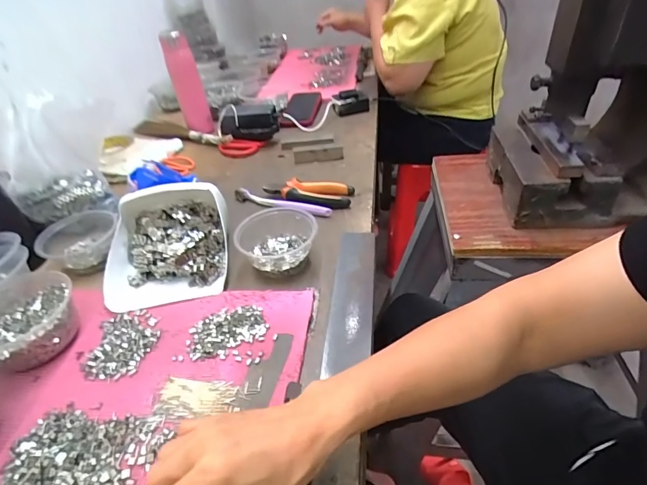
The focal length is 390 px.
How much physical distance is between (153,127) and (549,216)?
85.0cm

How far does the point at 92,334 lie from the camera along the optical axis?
1.481 feet

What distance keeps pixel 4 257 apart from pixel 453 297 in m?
0.632

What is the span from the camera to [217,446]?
25.2cm

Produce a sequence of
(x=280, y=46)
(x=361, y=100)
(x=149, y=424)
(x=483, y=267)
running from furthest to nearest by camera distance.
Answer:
(x=280, y=46), (x=361, y=100), (x=483, y=267), (x=149, y=424)

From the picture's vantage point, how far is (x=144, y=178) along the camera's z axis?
2.044 feet

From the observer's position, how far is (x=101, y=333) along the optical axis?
45.1 cm

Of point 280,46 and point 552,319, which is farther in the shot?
point 280,46

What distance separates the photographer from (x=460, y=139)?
1164mm

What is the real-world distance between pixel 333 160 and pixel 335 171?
40mm

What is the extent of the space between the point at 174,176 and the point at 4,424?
0.380 metres

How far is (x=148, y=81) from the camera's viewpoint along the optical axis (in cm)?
103.3

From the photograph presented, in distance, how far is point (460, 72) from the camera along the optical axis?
104.0 cm

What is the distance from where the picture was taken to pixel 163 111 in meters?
1.078

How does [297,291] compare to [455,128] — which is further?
[455,128]

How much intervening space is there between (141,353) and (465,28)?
3.373ft

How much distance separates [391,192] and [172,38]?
4.142 ft

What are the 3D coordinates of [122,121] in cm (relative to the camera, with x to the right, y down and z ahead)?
(-57.3, -34.5, 111.5)

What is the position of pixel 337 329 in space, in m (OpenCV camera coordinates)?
(0.015, 0.096, 0.431)

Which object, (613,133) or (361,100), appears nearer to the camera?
(613,133)

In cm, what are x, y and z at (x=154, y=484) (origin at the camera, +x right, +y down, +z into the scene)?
(-11.3, 16.1, 26.0)

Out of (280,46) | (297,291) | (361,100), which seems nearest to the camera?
(297,291)

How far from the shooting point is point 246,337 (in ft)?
1.386
